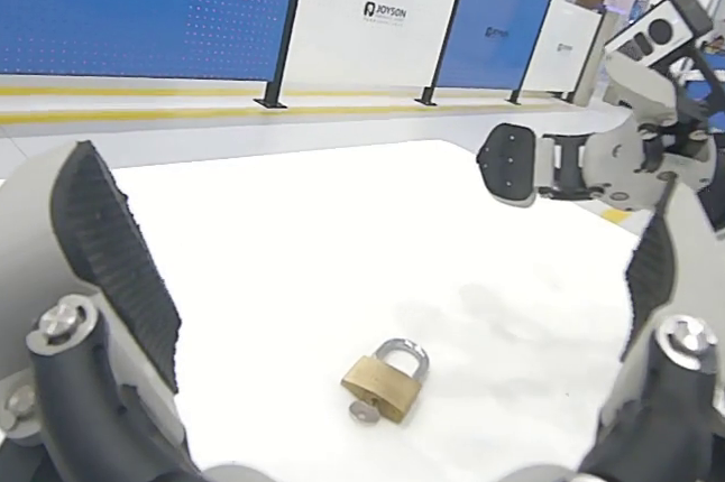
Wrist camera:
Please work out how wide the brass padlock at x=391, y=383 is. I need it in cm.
4.5 centimeters

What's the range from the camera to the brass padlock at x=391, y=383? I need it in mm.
343 millimeters

